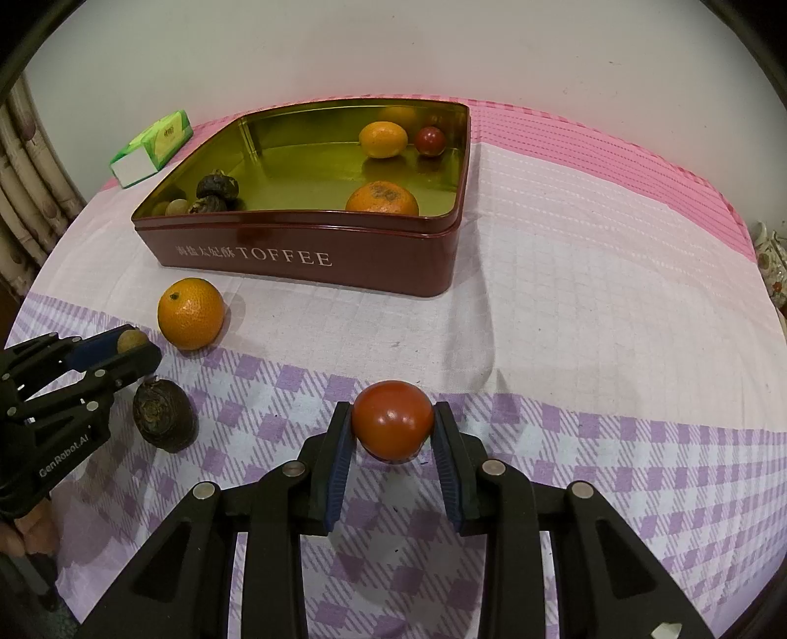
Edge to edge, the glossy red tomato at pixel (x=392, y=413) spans 2.9 cm.
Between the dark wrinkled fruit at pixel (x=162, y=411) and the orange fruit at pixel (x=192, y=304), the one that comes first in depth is the dark wrinkled fruit.
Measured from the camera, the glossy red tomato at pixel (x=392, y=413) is 10.2 cm away.
